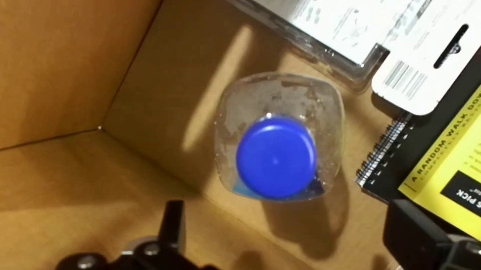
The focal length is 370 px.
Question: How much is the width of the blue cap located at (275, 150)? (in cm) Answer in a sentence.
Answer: The blue cap located at (275, 150) is approximately 3.0 centimetres in width.

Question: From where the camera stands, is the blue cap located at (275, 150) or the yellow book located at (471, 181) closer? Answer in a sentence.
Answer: Out of the blue cap located at (275, 150) and the yellow book located at (471, 181), closest to the camera is the blue cap.

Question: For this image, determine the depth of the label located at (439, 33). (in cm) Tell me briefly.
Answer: The depth of the label located at (439, 33) is 25.1 centimetres.

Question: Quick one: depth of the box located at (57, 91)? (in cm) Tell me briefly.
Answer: The box located at (57, 91) sits 23.6 centimetres from the camera.

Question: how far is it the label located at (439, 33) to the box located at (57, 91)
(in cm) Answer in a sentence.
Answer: The box located at (57, 91) lies at a distance from the label located at (439, 33) of about 25.6 centimetres.

